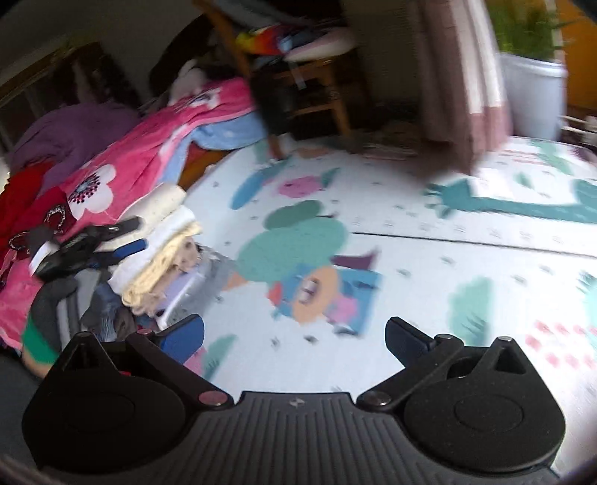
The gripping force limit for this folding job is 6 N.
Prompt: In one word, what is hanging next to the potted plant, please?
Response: Curtain

Prompt: I want to know how far the pink flowered blanket at (149, 149) is from the camera.
Response: Looks like 77 cm.

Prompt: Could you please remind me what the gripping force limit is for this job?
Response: It is 6 N.

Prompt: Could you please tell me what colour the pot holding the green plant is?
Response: The plant pot is a pale grey or white colour.

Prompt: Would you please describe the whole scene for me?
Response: This is a cluttered room whose floor is covered by a light mat with cartoon-like pictures. On the left are heaped fabrics and a stack of folded cloths, with a wooden chair, a curtain and a potted plant further back. Dark gripper parts fill the bottom edge of the view.

